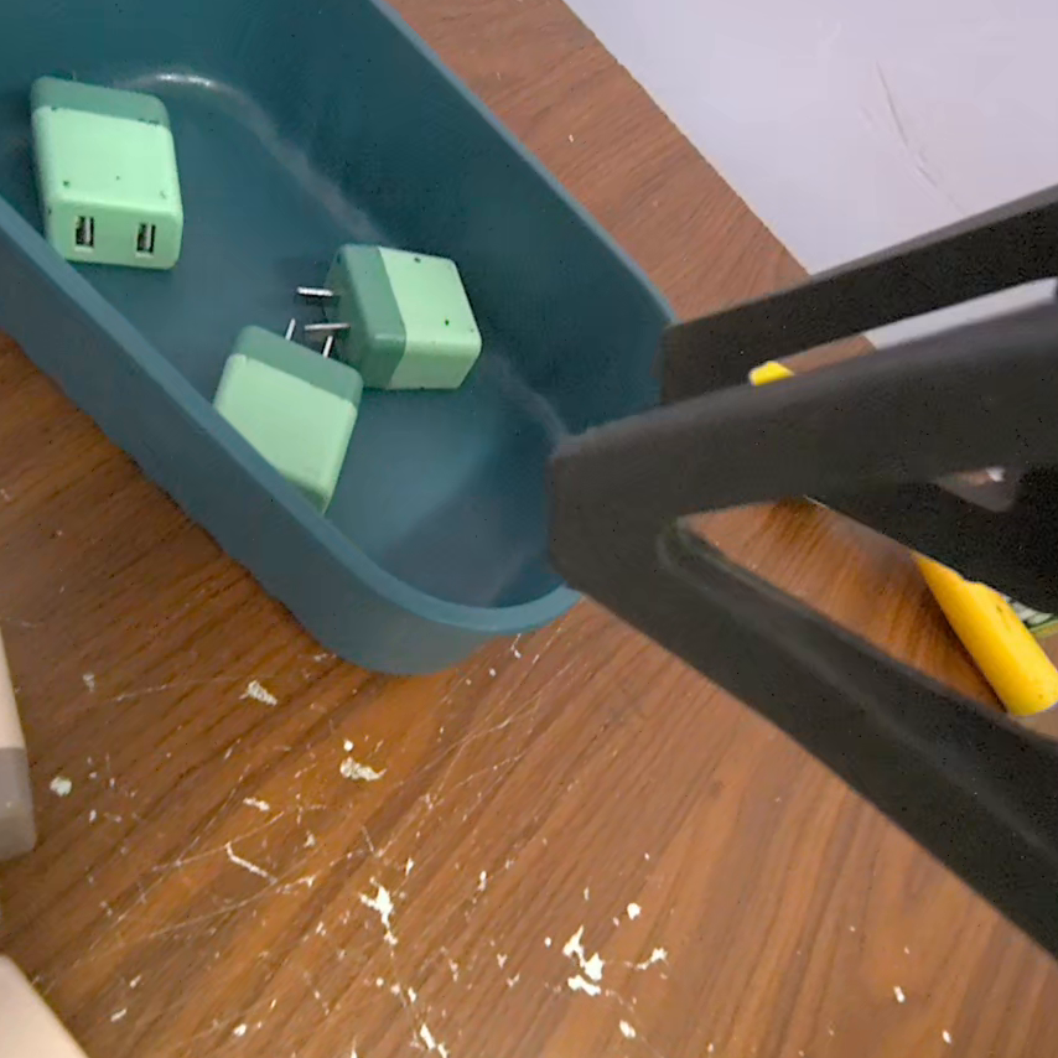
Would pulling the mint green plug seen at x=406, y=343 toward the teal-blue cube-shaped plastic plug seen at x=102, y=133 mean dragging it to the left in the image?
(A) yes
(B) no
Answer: (A)
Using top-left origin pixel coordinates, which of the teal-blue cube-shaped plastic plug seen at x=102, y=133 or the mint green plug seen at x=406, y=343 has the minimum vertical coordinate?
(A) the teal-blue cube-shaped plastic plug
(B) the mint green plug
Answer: (A)
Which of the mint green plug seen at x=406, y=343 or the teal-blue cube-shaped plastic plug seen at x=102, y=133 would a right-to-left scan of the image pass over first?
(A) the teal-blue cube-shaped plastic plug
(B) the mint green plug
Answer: (B)
